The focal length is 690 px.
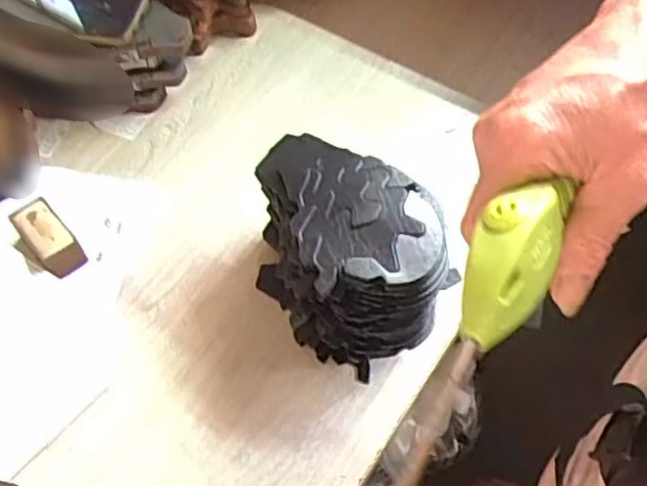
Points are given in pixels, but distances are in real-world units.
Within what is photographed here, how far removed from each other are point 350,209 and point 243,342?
0.164 meters

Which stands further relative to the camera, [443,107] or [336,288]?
[443,107]

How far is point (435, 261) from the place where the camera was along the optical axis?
0.488 m

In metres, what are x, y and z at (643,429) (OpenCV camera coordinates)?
(0.172, 0.100, 0.369)

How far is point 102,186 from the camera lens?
681 mm

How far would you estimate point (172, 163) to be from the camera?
27.84 inches

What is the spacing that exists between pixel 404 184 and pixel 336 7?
1.193 ft

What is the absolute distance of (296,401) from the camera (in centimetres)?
55.3

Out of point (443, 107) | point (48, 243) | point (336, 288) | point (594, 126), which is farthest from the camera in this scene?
point (443, 107)

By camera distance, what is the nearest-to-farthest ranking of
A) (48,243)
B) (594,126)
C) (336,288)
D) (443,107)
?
(594,126) < (336,288) < (48,243) < (443,107)

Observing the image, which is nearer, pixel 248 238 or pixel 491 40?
pixel 248 238

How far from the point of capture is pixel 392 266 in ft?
1.560

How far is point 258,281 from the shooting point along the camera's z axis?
0.613 m

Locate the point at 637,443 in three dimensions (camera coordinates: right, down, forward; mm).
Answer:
(169, 108, 369)

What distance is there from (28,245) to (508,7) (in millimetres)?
578

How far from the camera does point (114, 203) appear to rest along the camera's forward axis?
669 millimetres

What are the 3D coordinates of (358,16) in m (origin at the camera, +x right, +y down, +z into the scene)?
(0.040, -0.258, 0.782)

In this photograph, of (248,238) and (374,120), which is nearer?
(248,238)

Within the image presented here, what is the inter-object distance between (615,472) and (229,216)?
0.408 meters

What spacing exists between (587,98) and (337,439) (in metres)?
0.344

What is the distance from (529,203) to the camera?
273mm

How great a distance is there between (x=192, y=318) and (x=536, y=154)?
391mm

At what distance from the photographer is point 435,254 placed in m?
0.488
